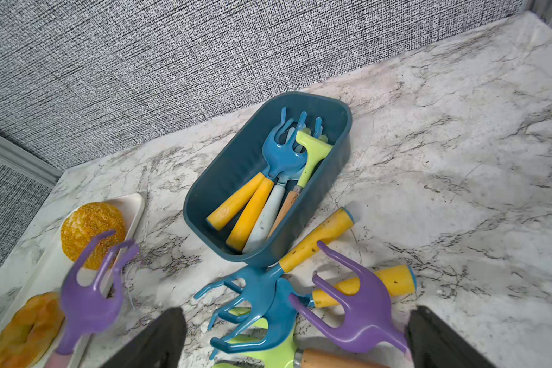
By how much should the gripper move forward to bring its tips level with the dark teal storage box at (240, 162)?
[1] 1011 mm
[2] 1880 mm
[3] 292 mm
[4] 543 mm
3
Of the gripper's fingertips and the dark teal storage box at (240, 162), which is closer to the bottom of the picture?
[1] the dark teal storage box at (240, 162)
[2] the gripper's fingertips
2
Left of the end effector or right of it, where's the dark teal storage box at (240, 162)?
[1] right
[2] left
2
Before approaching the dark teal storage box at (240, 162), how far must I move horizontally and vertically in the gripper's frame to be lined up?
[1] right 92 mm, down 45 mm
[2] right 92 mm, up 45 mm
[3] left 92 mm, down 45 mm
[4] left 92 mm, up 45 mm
3
